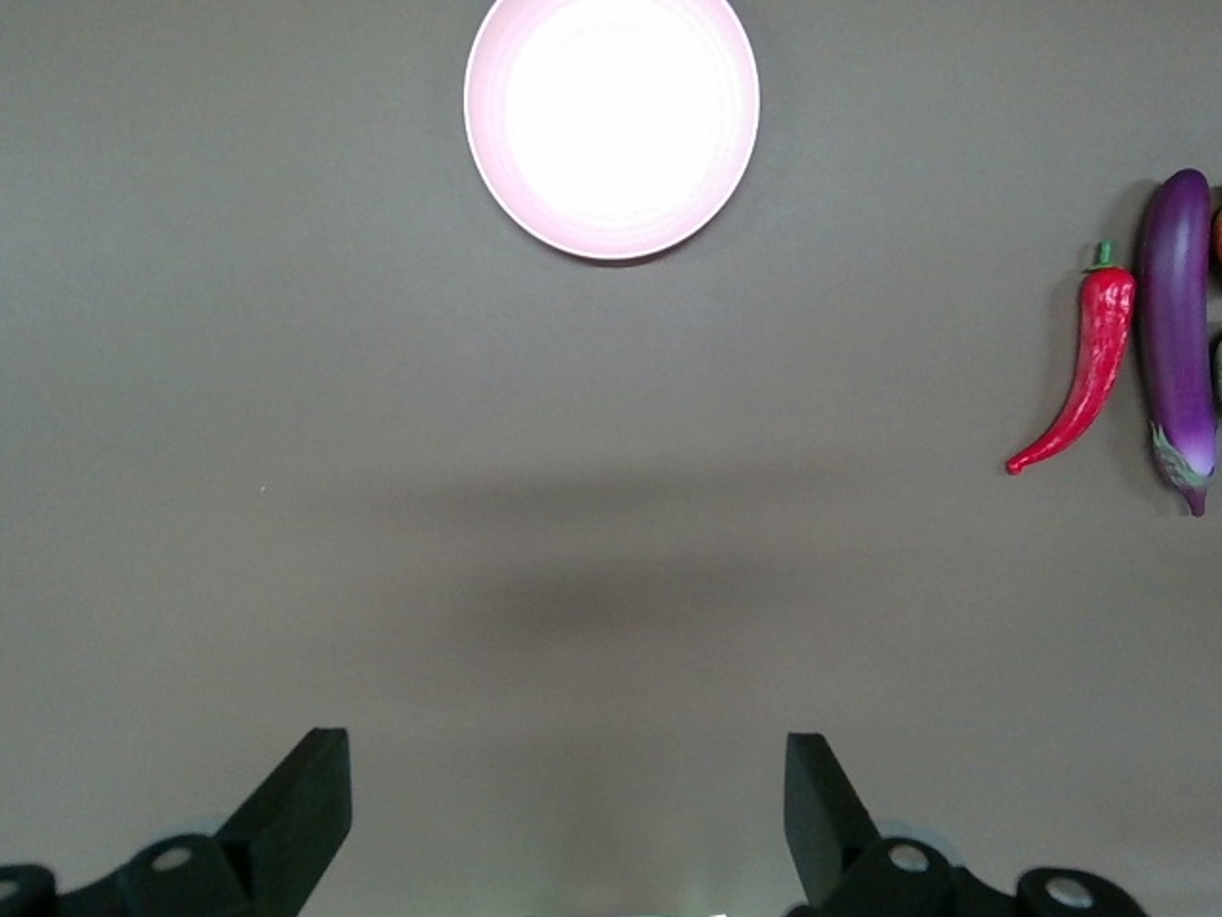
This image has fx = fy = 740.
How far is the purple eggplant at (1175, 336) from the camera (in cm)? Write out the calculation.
True size ≈ 22.5 cm
Edge pixels: (1171, 178), (1179, 490)
Size in pixels = √((1179 − 1171)² + (490 − 178)²) = 312 px
Depth = focal length × true size ÷ size in pixels = 740 × 22.5 ÷ 312 = 53.4 cm
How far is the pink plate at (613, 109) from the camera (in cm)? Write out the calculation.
True size ≈ 19.3 cm
Edge pixels: (468, 129), (755, 129)
Size in pixels = 755 − 468 = 287 px
Depth = focal length × true size ÷ size in pixels = 740 × 19.3 ÷ 287 = 49.8 cm
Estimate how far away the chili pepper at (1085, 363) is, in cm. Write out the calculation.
True size ≈ 14.3 cm
Edge pixels: (1045, 459), (1126, 269)
Size in pixels = √((1126 − 1045)² + (459 − 269)²) = 207 px
Depth = focal length × true size ÷ size in pixels = 740 × 14.3 ÷ 207 = 51.1 cm
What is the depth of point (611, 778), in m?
0.617
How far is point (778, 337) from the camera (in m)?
0.544
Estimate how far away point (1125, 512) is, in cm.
57.2
